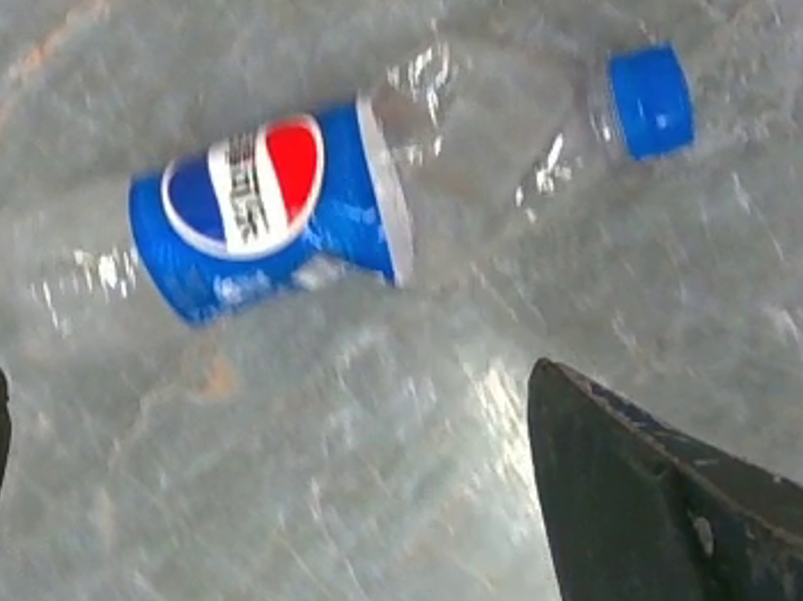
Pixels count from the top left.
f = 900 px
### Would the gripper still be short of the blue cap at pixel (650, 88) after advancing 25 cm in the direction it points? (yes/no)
No.

